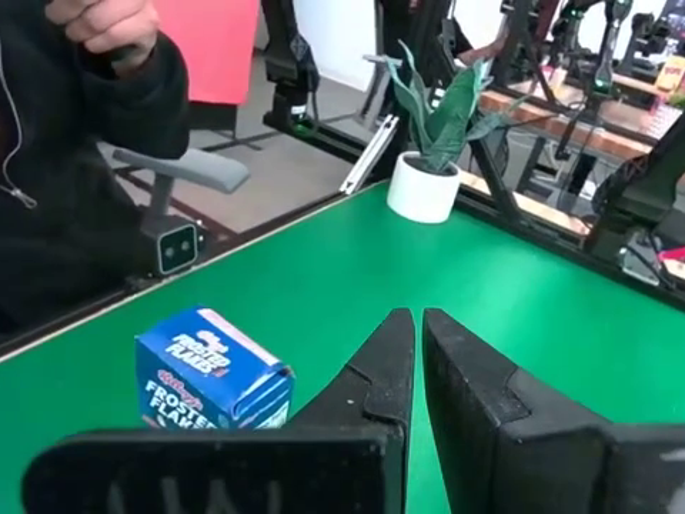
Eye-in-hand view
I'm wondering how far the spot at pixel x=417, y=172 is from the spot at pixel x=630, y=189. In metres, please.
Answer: about 0.28 meters
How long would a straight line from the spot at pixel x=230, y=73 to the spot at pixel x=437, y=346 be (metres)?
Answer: about 2.85 meters
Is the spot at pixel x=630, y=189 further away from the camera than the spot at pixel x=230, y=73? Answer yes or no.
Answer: no
